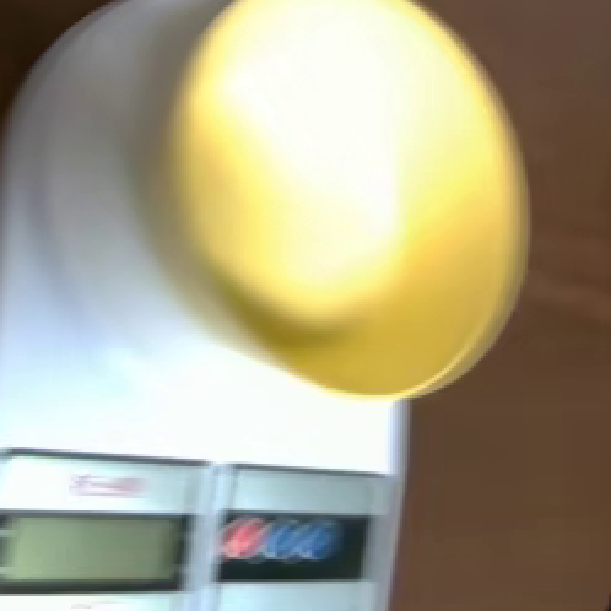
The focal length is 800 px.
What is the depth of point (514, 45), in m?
0.386
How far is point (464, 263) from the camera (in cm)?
25.5
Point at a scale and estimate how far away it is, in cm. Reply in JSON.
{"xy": [180, 499], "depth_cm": 25.1}
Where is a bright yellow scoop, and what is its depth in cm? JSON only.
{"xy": [342, 172], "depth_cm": 26.5}
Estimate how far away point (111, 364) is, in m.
0.239
